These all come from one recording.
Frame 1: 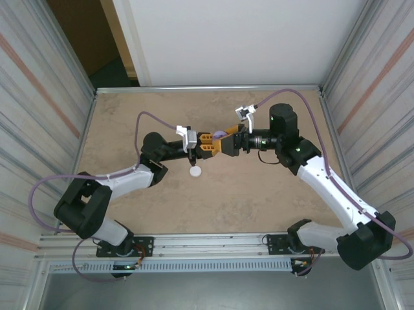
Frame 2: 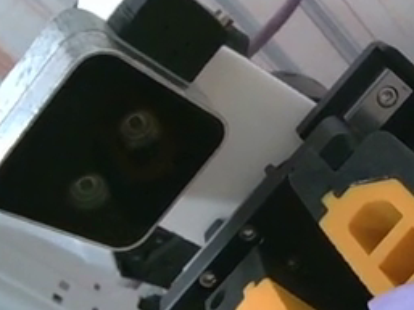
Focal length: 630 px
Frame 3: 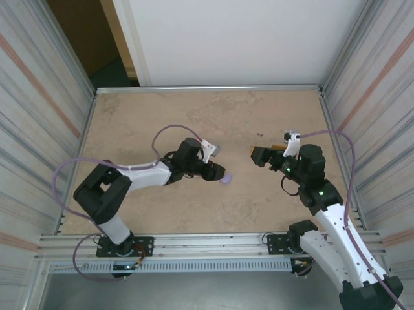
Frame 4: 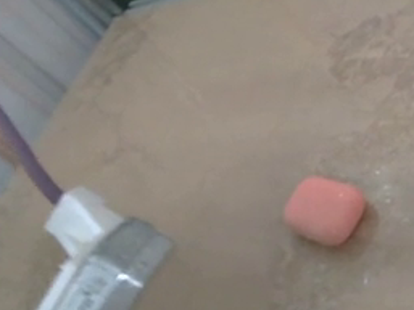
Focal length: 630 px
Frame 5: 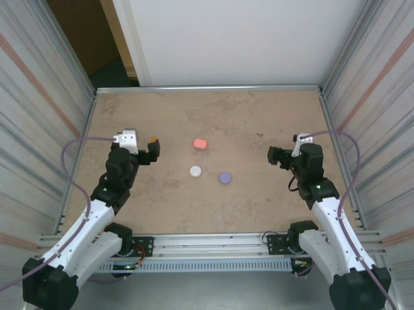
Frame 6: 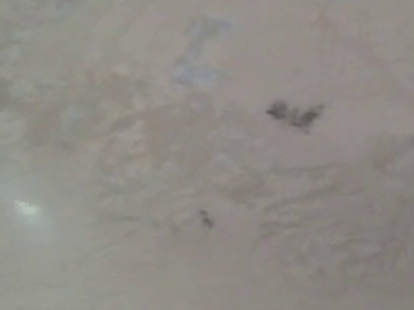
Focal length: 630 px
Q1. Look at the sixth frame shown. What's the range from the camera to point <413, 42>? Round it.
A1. 34 centimetres

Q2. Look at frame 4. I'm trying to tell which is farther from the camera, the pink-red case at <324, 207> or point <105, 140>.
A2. point <105, 140>

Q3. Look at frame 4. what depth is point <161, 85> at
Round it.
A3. 73 centimetres

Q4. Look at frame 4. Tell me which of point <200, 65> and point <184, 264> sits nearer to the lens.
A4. point <184, 264>

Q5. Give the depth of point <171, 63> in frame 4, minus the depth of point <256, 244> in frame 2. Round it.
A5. 59 centimetres

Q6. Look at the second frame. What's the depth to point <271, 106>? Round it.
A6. 16 centimetres

